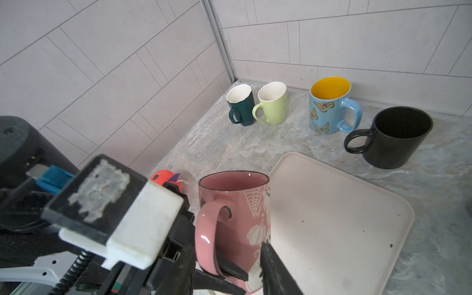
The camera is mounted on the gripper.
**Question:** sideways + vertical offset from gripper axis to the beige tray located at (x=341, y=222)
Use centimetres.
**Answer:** Right 23.9cm, then down 17.5cm

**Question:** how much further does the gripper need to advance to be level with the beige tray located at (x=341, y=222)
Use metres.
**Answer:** 0.185m

